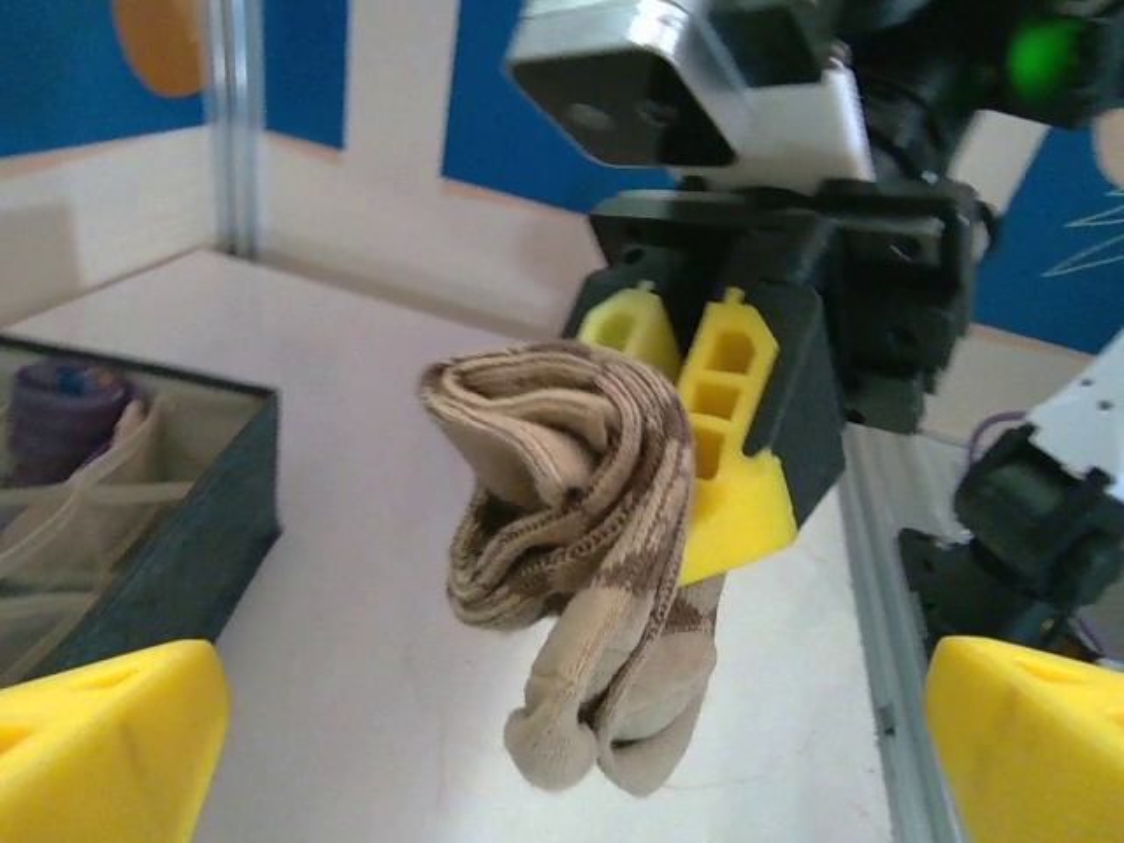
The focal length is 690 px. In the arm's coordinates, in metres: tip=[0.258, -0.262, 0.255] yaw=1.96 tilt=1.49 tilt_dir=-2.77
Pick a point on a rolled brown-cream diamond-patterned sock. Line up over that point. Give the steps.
Rolled brown-cream diamond-patterned sock: at (571, 529)
Going straight down, the gripper lands at: (560, 730)
Offset right in the image ~ -0.001 m
Offset up in the image ~ 0.026 m
Image right, in the arm's axes = (cos(yaw), sin(yaw)) = (cos(1.96), sin(1.96)) = (-0.379, 0.925)
Image up, in the arm's axes = (-sin(yaw), cos(yaw)) = (-0.925, -0.379)
Move = offset right * image right + offset up * image up = -0.001 * (-0.379, 0.925) + 0.026 * (-0.925, -0.379) = (-0.024, -0.011) m
New position = tip + move = (0.258, -0.262) + (-0.024, -0.011) = (0.234, -0.273) m
Length of the move = sqrt((-0.024)**2 + (-0.011)**2) = 0.026 m
Lined up before moving (within 0.02 m)? 0.026 >= 0.02, so no
